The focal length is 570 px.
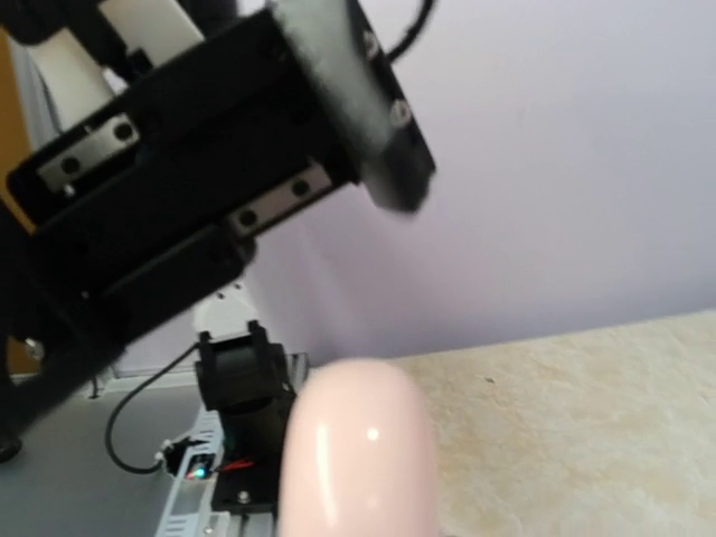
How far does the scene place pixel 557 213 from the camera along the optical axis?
75.5cm

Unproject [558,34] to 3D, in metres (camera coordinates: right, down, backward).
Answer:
(0.262, -0.298, -0.670)

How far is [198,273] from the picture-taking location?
0.574 feet

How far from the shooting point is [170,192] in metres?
0.17

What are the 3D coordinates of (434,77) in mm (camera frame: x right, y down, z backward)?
(103, -239, -690)

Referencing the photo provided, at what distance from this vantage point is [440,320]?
2.637 feet

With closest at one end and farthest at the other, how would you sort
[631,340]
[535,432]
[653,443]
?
1. [653,443]
2. [535,432]
3. [631,340]

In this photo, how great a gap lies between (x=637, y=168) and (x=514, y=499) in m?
0.50

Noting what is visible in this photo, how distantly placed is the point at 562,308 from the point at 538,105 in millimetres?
294

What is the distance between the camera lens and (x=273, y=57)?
152 mm

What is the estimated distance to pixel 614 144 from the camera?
2.373 ft

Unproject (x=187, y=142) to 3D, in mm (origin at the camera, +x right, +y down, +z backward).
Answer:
(-49, -37, -164)

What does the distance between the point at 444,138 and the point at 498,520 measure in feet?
1.52

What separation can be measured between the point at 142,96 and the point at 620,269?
78.1 cm

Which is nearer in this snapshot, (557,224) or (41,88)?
(41,88)

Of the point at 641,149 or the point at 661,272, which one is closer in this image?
the point at 641,149

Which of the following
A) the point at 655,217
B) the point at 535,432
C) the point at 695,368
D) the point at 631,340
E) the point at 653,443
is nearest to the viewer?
the point at 653,443

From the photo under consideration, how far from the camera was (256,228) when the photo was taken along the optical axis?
0.612ft

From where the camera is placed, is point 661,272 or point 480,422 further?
point 661,272

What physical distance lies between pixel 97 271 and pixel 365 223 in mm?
594

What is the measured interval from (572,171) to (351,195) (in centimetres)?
29.9

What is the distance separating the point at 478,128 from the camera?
714 mm

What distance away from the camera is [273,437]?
1.861 feet
